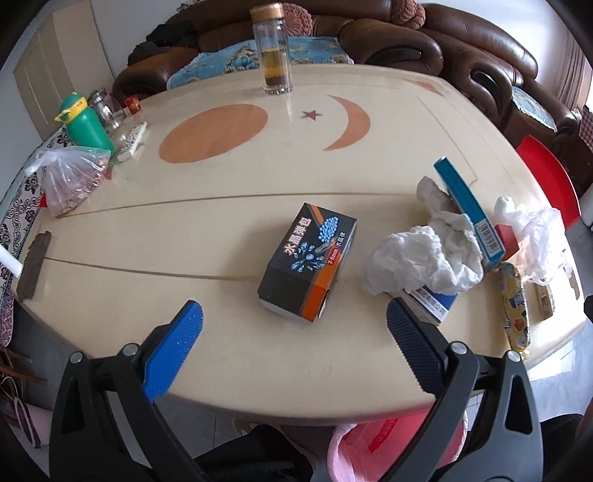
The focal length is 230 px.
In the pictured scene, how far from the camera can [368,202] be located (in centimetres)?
23.4

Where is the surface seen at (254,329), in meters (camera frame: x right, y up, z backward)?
(-0.034, -0.074, -0.174)

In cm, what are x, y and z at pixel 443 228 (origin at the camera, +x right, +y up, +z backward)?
(13.0, 0.9, -17.1)

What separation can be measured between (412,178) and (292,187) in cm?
14.8

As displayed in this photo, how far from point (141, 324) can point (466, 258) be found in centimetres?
29.8

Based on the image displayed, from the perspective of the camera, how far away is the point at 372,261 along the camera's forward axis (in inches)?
6.38

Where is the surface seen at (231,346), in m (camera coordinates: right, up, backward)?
(-0.054, -0.088, -0.168)

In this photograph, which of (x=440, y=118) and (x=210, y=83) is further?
(x=210, y=83)

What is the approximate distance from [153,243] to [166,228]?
0.082 ft

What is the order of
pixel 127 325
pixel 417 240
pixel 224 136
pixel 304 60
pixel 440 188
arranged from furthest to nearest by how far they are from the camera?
pixel 304 60, pixel 224 136, pixel 440 188, pixel 127 325, pixel 417 240

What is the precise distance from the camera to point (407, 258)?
0.456 feet

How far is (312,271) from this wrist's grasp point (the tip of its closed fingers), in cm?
3.9

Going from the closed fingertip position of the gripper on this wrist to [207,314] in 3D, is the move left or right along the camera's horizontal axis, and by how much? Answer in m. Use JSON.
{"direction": "left", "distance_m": 0.078}

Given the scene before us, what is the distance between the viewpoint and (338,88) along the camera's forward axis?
0.407 m

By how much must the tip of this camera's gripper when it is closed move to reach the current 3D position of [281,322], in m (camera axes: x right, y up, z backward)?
(-0.012, -0.033, -0.046)

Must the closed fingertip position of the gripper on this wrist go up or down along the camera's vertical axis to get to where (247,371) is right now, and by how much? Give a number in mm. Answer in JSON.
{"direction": "down", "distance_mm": 70}

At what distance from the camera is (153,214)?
252 mm

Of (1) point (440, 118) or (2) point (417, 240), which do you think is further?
(1) point (440, 118)

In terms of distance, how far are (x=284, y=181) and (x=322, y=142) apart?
9.1 cm

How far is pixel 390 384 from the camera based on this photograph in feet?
0.461

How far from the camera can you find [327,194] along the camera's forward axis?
0.243 meters

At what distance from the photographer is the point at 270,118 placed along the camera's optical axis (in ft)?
1.134

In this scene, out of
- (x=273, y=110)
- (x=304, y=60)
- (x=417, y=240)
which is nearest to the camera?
(x=417, y=240)

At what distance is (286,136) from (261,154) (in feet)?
0.169

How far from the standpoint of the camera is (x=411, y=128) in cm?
31.1

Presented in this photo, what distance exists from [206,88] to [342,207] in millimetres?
554

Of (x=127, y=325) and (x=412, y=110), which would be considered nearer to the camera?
(x=127, y=325)
